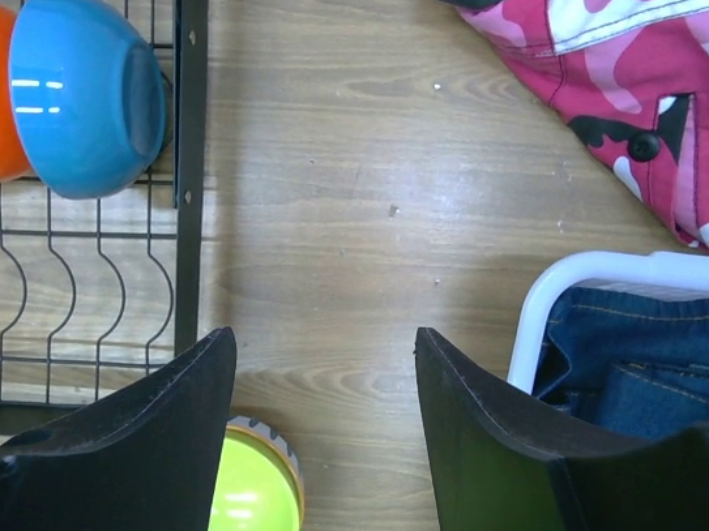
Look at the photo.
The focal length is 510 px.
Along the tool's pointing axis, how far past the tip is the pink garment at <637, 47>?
20.3 cm.
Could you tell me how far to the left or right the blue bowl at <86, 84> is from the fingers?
12.2 cm to the left.
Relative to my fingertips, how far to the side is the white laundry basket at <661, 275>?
16.8 cm to the right.
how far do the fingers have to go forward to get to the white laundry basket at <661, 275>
8.3 cm.
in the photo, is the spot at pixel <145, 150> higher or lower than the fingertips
Higher.
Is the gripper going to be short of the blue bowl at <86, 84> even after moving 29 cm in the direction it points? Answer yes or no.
No.
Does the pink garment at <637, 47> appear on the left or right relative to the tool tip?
Right.
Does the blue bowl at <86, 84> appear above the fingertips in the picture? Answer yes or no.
Yes.
